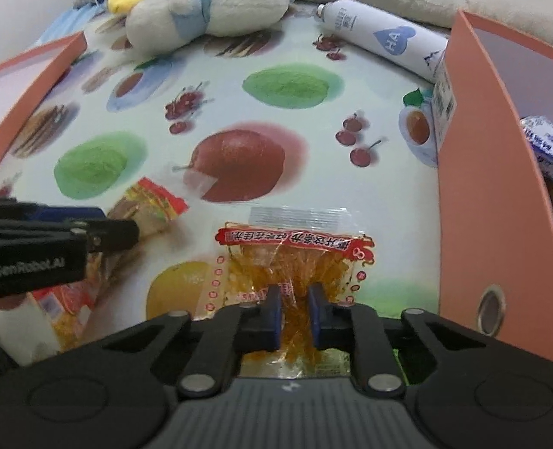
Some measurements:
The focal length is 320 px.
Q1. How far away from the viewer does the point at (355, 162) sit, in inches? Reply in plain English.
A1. The point at (355, 162) sits 10.2 in from the camera.

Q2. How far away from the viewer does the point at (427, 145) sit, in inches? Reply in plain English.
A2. The point at (427, 145) sits 10.6 in from the camera.

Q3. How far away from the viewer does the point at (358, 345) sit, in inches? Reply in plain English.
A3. The point at (358, 345) sits 2.8 in from the camera.

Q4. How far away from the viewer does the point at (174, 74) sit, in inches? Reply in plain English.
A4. The point at (174, 74) sits 13.5 in from the camera.

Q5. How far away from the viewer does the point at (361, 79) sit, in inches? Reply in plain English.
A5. The point at (361, 79) sits 12.8 in from the camera.

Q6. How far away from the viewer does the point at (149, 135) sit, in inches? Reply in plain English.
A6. The point at (149, 135) sits 11.3 in from the camera.

